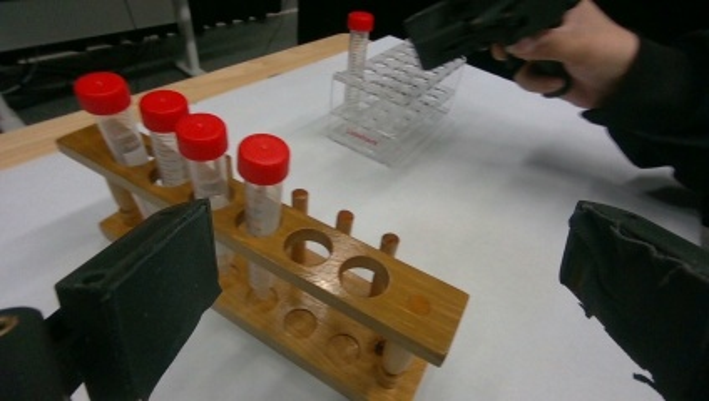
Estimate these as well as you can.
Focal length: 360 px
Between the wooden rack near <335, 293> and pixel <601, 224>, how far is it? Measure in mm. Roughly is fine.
104 millimeters.
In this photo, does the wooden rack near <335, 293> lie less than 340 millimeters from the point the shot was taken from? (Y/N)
Y.
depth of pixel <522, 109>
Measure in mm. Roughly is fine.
501 millimeters.
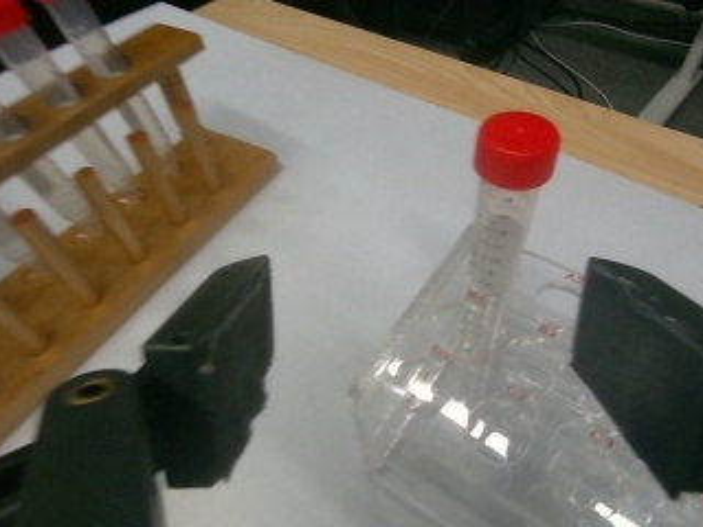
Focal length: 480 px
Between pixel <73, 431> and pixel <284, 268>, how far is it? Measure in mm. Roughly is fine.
207 millimeters.
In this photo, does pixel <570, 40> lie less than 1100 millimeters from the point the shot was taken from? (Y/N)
N.
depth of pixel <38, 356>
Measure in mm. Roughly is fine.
223 millimeters.
